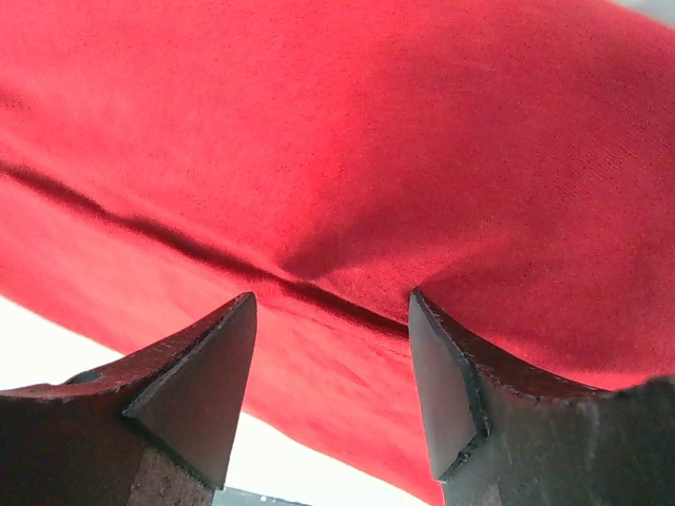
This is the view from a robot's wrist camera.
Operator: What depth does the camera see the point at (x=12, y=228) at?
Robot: about 19.5 cm
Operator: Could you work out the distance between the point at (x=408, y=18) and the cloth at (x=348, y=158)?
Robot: about 3.8 cm
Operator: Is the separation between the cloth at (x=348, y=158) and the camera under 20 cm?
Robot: yes
